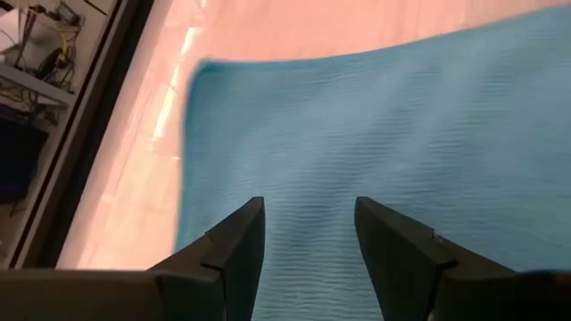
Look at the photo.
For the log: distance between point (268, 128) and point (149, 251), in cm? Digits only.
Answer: 9.3
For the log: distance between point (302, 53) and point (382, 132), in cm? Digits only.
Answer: 6.3
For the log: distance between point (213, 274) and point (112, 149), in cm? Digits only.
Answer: 17.8
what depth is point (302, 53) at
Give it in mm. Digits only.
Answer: 154
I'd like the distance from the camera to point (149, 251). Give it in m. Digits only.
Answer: 0.157
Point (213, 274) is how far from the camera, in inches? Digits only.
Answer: 2.1
